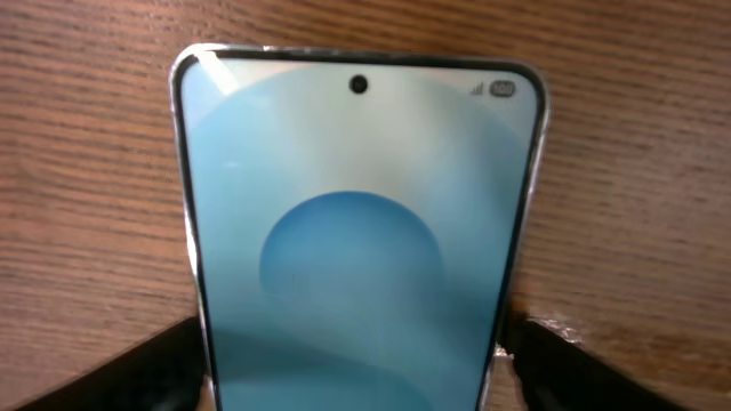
Determine the displacement, expressed in the gripper frame, that brings the fingertips to the phone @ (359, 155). [centimeters] Number only. Positive means right and down and forward.
0.0, -5.0, -0.2
